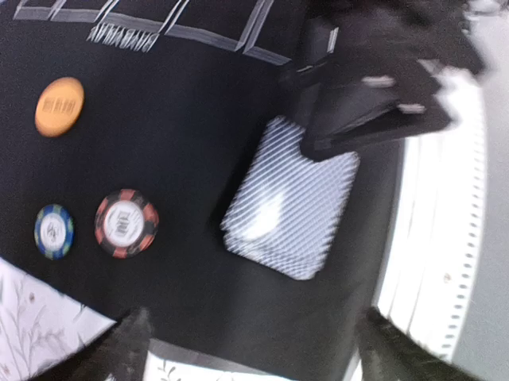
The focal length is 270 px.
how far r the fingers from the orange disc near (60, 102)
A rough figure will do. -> Estimated at 23 centimetres.
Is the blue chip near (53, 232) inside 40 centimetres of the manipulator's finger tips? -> yes
